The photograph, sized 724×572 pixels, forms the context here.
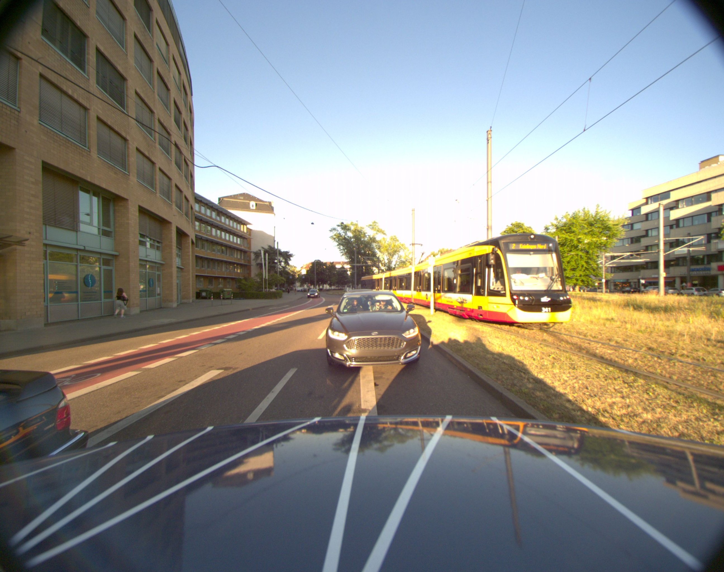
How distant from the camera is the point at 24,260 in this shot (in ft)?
31.7

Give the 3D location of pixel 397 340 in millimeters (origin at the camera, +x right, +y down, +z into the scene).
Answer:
(598, 898, 4469)

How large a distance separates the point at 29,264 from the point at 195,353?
9.24m

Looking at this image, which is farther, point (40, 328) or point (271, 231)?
point (271, 231)

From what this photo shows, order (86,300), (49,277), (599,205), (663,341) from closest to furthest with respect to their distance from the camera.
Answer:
(663,341), (49,277), (86,300), (599,205)

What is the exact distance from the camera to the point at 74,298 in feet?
40.7

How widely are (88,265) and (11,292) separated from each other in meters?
6.28

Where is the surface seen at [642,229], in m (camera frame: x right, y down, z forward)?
(69.07, -14.62, 62.89)

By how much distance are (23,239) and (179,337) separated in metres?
7.05

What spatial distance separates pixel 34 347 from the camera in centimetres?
782

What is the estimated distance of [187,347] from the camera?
7.83 metres

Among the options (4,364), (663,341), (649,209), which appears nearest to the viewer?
(4,364)

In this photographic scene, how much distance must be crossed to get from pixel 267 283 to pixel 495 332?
134 ft

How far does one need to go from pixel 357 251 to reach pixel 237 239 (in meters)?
30.2

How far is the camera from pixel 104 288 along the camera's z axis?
14059 mm

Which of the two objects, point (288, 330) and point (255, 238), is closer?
point (288, 330)

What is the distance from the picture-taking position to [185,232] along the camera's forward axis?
23572 mm

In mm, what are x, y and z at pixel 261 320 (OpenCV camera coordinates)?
(-5780, 1781, 14436)

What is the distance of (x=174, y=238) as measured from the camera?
20649 millimetres

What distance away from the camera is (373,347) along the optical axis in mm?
4245

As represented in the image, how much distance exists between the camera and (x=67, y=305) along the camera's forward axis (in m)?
12.0

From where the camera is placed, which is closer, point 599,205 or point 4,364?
point 4,364

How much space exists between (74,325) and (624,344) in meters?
20.9
